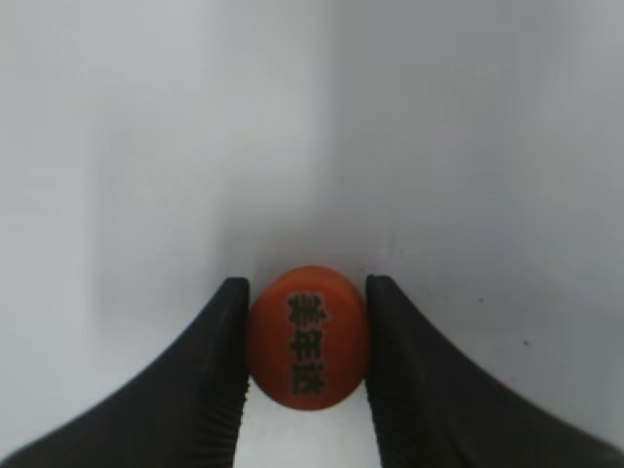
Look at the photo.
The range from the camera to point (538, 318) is 107 millimetres.
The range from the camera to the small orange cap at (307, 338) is 90 millimetres.
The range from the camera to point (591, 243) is 105 millimetres.
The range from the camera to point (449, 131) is 104 millimetres.
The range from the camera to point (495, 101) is 103 millimetres.
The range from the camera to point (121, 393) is 73 millimetres.
